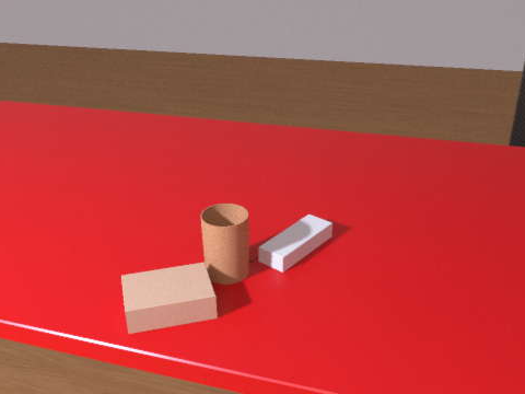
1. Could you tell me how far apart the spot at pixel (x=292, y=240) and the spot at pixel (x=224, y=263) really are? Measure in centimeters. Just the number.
11.1
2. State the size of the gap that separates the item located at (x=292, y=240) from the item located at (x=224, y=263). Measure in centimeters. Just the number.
1.8
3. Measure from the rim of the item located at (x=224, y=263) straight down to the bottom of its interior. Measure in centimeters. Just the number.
8.1
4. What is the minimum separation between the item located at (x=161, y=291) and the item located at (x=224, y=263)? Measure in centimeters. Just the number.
0.8
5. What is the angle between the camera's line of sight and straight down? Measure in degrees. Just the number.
62
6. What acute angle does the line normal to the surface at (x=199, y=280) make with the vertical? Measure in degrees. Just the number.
0
